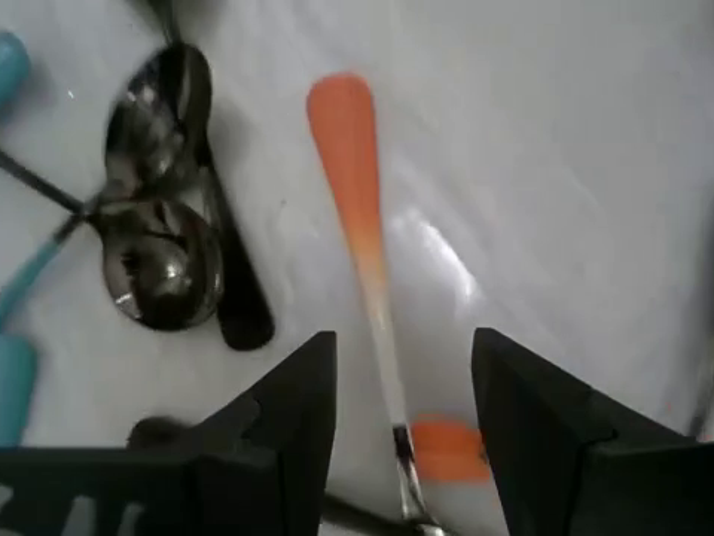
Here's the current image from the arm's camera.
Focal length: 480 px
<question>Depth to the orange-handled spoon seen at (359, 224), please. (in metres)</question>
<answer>about 0.159 m</answer>
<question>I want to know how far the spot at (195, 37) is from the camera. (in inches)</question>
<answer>about 6.9 in</answer>
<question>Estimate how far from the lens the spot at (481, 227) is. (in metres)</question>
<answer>about 0.157 m</answer>
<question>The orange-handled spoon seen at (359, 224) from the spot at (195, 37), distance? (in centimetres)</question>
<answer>about 9.3 cm</answer>
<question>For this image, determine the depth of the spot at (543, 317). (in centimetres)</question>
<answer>about 15.1 cm</answer>
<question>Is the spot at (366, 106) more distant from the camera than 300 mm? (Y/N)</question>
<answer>N</answer>
